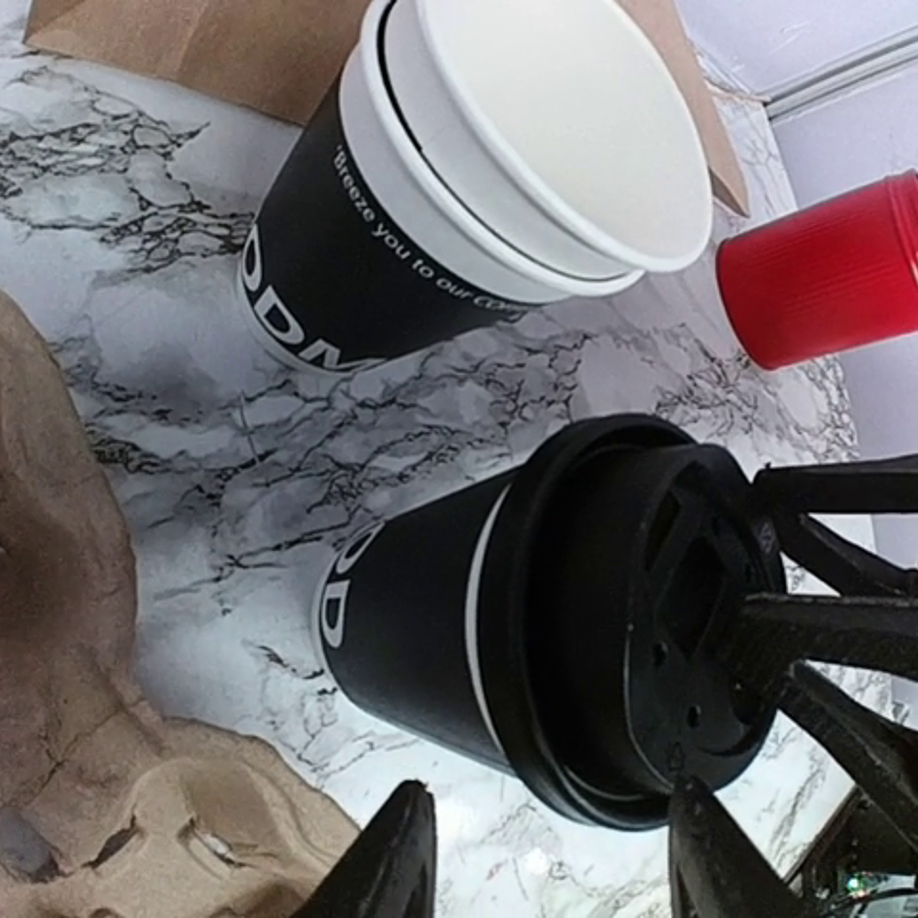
**What's the lateral misalignment of the red cylinder seen at (832, 278) relative to the jaws? A rough figure will do. Write numbers in words.**
Right one hundred eighty-three millimetres

**Along the gripper's pointing direction, how far is the fingertip plane from the red cylinder seen at (832, 278)? A rough figure will do. Write numbers in words.**
Three hundred thirty-one millimetres

**Report the red cylinder seen at (832, 278)'s offset above or below the gripper's aim line in the gripper frame. A rough figure will do. Write numbers in words.**
Up forty-four millimetres

